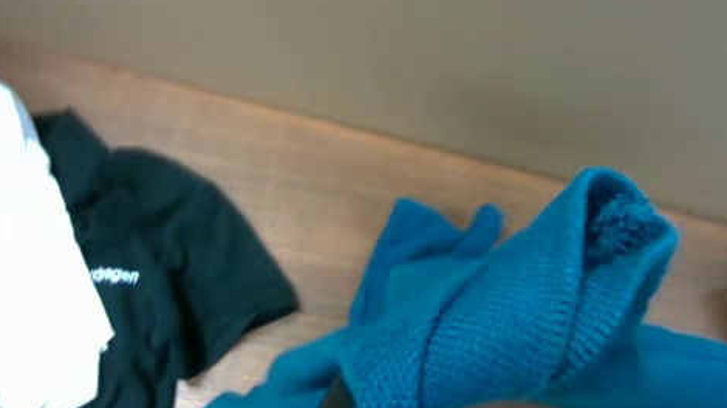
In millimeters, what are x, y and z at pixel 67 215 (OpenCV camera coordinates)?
(-289, 11, 505)

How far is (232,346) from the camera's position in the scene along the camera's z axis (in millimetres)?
485

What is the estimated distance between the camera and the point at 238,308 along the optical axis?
1.623ft

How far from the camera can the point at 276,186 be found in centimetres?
57.7

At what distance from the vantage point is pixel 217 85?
2.017ft

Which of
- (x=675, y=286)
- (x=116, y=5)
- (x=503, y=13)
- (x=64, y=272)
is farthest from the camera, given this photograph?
(x=675, y=286)

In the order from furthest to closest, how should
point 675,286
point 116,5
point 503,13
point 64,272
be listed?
point 675,286
point 116,5
point 64,272
point 503,13

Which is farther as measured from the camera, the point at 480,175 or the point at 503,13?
the point at 480,175

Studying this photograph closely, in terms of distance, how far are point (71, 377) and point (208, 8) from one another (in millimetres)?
363

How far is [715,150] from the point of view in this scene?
1.762 feet

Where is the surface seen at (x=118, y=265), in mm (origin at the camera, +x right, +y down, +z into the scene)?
(-235, 59, 496)

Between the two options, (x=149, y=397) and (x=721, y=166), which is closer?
(x=149, y=397)

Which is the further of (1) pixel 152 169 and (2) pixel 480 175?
(2) pixel 480 175

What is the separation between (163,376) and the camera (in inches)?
17.91

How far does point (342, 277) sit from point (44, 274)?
0.909 ft

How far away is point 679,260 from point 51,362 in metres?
0.692

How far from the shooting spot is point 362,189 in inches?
23.30

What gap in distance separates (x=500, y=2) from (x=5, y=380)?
0.522 metres

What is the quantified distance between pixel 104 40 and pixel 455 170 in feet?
1.437

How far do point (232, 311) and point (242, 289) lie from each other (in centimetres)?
2.3

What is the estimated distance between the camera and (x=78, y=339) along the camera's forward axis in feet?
1.495

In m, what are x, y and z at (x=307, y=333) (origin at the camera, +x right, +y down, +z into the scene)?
(-0.055, 0.128, 0.502)

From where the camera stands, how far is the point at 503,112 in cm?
55.4
